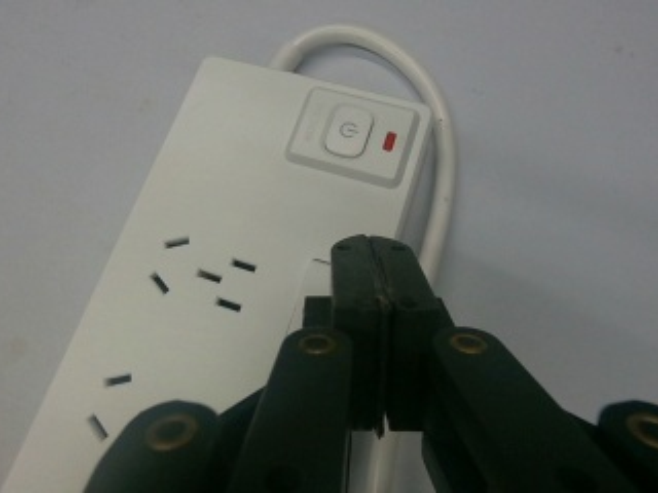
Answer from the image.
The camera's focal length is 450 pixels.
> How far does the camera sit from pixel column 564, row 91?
172 mm
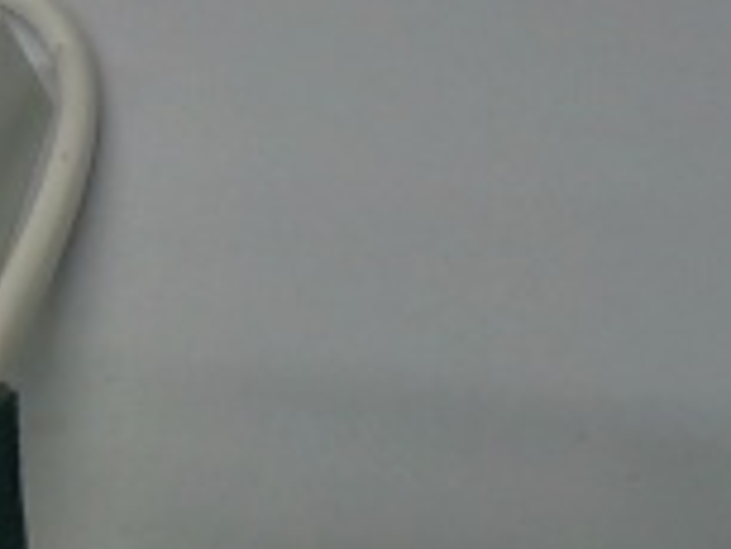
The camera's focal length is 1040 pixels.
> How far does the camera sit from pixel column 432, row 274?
165 mm
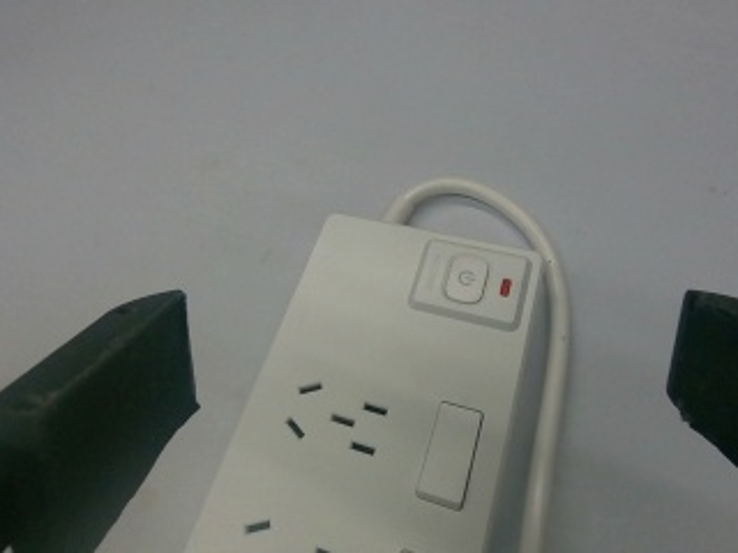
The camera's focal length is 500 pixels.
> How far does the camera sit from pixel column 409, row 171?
236 mm
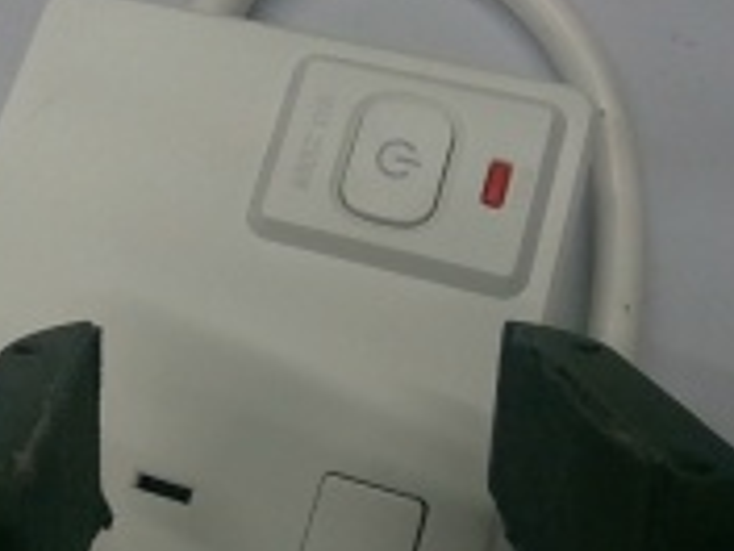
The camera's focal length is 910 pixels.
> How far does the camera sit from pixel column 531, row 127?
130 mm
